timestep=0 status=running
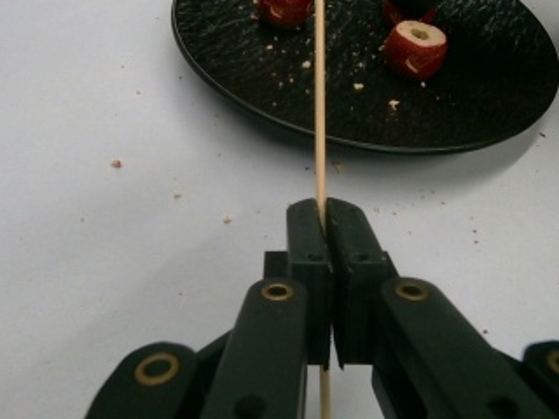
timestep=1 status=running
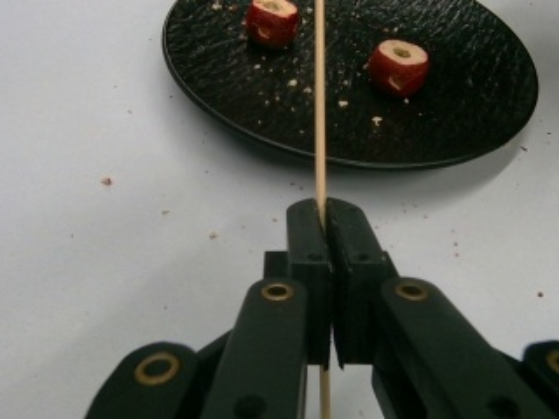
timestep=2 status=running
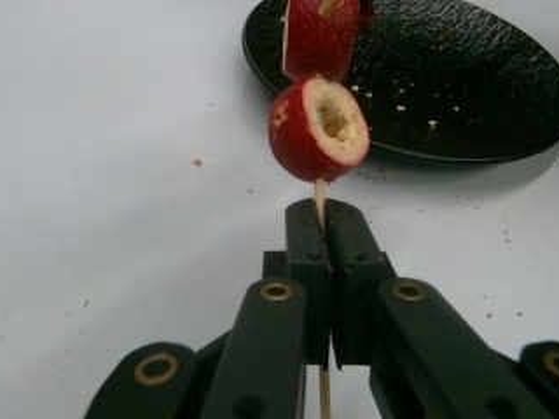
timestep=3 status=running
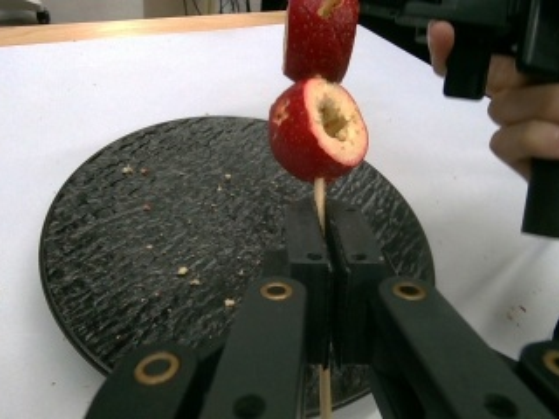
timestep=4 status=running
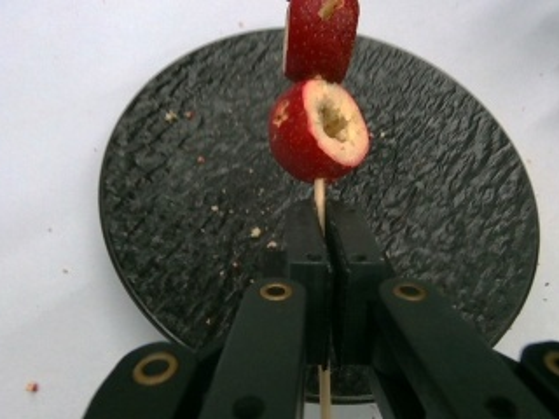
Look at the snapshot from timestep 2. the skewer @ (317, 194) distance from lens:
10.0 centimeters
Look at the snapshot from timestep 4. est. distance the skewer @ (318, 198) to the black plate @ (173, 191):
9.9 centimeters
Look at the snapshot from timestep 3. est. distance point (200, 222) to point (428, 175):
20.1 centimeters
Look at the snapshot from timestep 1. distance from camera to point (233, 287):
14.5 centimeters
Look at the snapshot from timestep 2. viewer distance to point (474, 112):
22.5 centimeters
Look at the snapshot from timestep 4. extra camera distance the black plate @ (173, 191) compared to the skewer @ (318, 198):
7.8 centimeters
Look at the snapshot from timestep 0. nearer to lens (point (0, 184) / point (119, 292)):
point (119, 292)
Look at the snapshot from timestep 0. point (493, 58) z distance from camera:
20.9 centimeters
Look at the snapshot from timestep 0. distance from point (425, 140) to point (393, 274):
9.8 centimeters
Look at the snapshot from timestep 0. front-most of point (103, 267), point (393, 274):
point (393, 274)
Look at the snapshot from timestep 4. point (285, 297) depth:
7.0 centimeters
